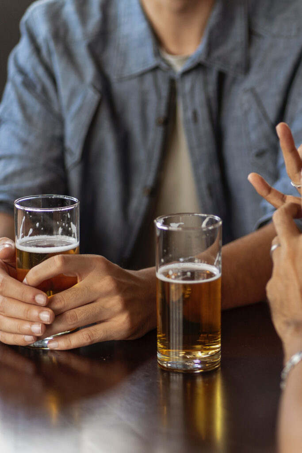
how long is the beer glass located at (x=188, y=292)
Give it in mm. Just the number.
150

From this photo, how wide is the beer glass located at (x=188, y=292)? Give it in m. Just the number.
0.059

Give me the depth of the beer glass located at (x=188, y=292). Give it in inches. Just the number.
30.7

